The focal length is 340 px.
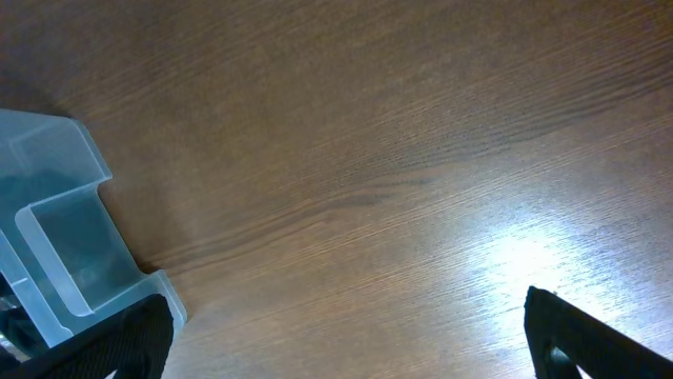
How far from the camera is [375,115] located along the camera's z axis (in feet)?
0.995

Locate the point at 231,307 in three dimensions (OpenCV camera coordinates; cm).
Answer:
(-10.5, 12.3, 35.1)

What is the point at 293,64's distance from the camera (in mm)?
299

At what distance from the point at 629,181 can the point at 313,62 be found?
0.979ft

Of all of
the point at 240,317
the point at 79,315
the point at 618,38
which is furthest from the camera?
the point at 240,317

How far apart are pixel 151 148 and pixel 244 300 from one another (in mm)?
175

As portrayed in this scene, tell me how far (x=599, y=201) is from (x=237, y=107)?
1.113ft

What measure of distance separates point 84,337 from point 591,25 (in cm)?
37.3

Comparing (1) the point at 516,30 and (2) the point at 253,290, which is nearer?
(1) the point at 516,30

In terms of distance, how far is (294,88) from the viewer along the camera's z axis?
304mm

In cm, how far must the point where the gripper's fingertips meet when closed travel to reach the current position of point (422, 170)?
23.6

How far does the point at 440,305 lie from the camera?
335 mm

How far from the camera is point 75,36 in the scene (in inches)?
12.11

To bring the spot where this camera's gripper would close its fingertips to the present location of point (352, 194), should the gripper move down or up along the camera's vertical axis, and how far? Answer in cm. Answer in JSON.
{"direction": "up", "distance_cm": 2.9}

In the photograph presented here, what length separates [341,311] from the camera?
0.343m

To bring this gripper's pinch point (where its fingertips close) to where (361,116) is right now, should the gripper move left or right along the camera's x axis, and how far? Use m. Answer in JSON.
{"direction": "right", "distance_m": 0.025}

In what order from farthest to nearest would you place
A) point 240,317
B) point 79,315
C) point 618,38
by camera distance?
1. point 240,317
2. point 618,38
3. point 79,315

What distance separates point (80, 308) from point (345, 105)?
0.265 m

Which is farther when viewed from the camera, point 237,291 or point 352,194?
point 237,291

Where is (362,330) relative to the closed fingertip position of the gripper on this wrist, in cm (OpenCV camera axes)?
(2.9, 10.9, 25.1)

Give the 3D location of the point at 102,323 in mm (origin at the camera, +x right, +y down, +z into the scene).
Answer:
(-51, 30, 74)

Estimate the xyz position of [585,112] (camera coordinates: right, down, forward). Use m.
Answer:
(0.217, -0.065, 0.291)

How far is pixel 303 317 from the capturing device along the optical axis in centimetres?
34.8

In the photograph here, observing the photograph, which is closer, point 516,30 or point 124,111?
point 516,30

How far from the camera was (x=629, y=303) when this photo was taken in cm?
32.2

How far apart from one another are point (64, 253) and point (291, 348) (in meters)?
0.223

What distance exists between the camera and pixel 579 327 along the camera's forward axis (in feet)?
0.239
